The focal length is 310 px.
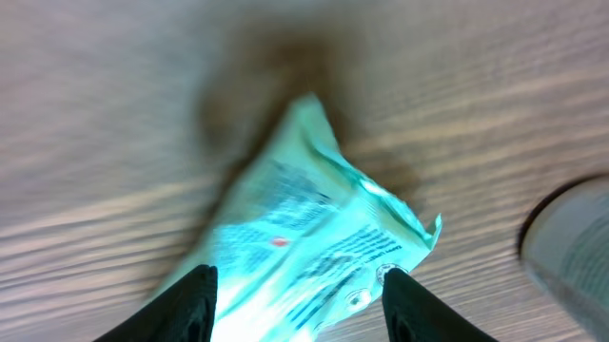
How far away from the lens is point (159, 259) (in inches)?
5.37

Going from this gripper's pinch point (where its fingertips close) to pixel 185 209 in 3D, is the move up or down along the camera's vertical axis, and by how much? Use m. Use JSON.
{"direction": "up", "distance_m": 0.018}

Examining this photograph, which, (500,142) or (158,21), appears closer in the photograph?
(158,21)

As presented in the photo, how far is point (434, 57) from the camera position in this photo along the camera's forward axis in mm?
112

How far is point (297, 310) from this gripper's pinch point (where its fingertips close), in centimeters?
5.4

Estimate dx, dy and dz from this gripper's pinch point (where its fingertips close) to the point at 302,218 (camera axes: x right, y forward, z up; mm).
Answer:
(0, 23, 16)

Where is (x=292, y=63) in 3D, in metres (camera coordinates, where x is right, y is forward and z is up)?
(-0.003, 0.108, 0.037)

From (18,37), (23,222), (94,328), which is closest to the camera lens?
(18,37)

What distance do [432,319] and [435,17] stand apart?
97 mm

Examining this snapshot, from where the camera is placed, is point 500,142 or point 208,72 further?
point 500,142

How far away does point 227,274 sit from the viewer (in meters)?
0.128

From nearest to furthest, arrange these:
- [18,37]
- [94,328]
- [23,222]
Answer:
[18,37] → [23,222] → [94,328]

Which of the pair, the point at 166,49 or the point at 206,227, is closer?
the point at 166,49

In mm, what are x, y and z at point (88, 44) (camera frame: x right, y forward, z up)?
(-70, 100, 41)

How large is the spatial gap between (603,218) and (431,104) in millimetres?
81

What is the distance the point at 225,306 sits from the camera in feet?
0.442

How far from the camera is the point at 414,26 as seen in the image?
107 millimetres

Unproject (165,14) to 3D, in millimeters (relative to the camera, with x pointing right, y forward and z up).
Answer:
(-44, 99, 50)

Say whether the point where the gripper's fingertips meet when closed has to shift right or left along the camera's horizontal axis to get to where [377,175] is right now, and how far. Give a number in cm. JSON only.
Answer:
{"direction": "right", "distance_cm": 3.2}

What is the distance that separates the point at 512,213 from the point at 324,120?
104 millimetres

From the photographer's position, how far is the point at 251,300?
0.134 meters

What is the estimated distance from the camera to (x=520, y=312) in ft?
0.577

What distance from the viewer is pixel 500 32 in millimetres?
111

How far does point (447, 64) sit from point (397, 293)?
84 mm

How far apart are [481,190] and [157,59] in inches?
5.59

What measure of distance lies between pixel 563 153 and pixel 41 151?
21.2 centimetres

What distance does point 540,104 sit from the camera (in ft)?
0.406
